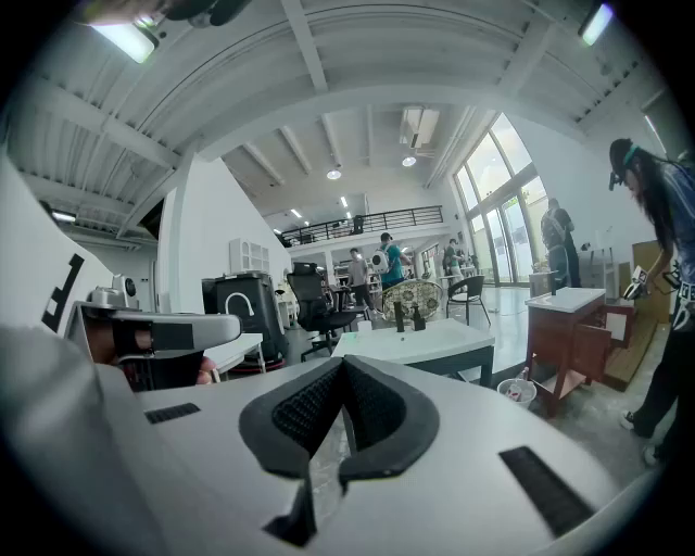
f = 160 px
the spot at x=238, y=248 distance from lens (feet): 8.9
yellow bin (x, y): Yellow bin not found
